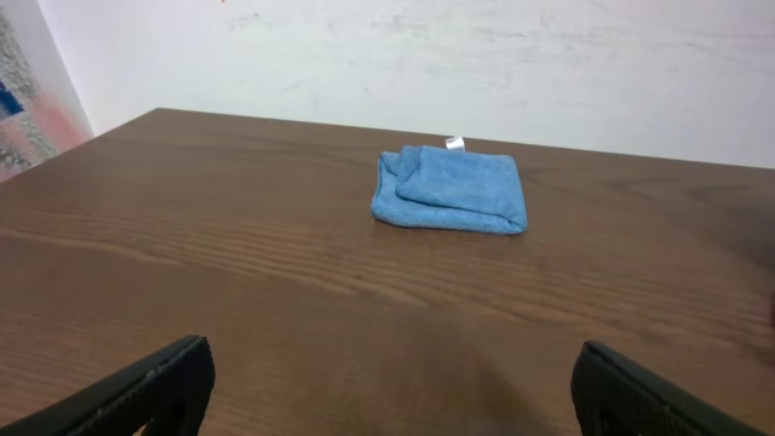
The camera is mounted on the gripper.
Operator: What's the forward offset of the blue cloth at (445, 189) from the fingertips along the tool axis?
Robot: About 0.318 meters.
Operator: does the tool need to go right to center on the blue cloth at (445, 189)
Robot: yes
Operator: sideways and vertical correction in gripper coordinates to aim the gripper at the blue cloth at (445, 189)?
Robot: 0.057 meters to the right, then 0.083 meters down.
